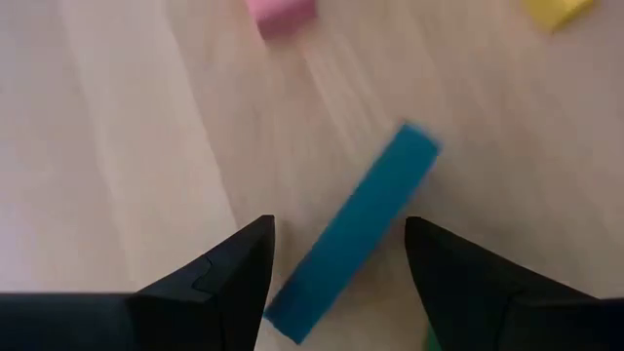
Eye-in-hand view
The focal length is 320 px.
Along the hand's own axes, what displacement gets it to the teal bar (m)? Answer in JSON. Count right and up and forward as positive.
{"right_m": 0.002, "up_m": 0.009, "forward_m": -0.013}

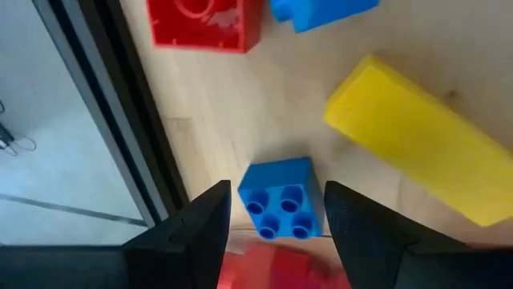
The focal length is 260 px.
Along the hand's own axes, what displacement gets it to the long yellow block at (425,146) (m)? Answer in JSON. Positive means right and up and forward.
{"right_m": 0.044, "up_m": 0.027, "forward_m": -0.017}

